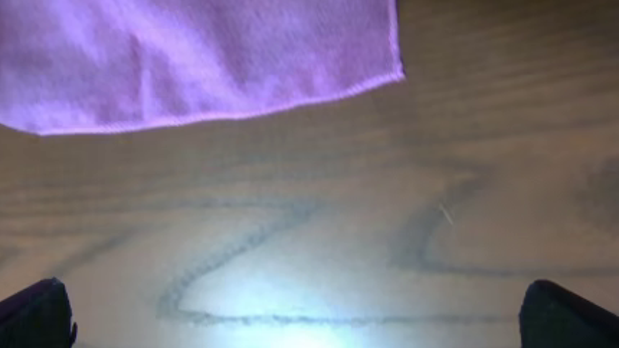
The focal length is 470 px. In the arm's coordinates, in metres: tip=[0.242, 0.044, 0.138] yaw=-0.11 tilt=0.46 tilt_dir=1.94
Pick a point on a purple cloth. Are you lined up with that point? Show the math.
Purple cloth: pixel (141, 7)
Where the gripper would land: (354, 209)
Gap right in the image: about -0.113 m
Gap up in the image: about 0.105 m
Image right, in the arm's axes = (cos(yaw), sin(yaw)) = (cos(-0.11), sin(-0.11)) = (0.994, -0.110)
Image up, in the arm's axes = (-sin(yaw), cos(yaw)) = (0.110, 0.994)
Move = gap right * image right + gap up * image up = -0.113 * (0.994, -0.110) + 0.105 * (0.110, 0.994) = (-0.101, 0.117) m
New position = tip + move = (0.242, 0.044) + (-0.101, 0.117) = (0.141, 0.161) m
Length of the move = sqrt((-0.101)^2 + 0.117^2) = 0.155 m
Lined up (within 0.02 m)? 0.155 >= 0.02, so no
